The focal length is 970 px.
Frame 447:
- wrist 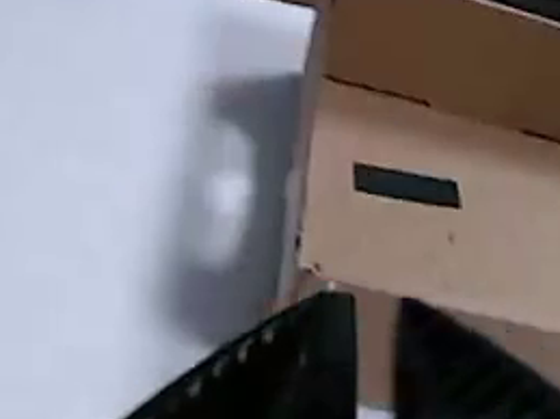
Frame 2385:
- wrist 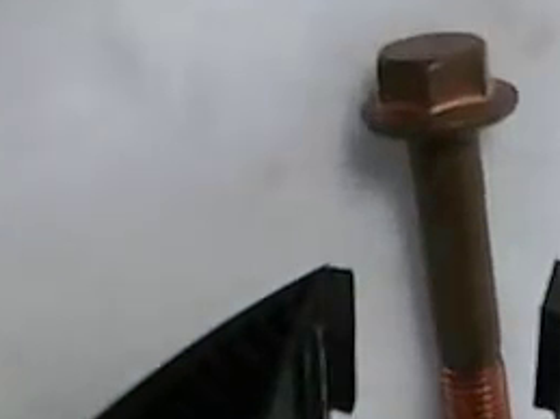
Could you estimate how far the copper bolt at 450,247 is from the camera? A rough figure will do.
approx. 129 millimetres

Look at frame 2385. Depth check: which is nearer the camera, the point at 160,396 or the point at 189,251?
the point at 160,396

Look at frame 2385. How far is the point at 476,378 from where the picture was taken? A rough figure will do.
approx. 136 millimetres

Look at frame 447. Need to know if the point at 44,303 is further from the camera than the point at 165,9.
no

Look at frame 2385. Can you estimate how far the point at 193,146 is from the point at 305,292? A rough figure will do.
approx. 28 millimetres

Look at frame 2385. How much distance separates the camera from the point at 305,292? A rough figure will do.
approx. 125 millimetres

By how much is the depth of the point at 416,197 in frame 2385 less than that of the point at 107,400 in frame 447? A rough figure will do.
202 millimetres

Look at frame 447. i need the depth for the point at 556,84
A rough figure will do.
approx. 459 millimetres

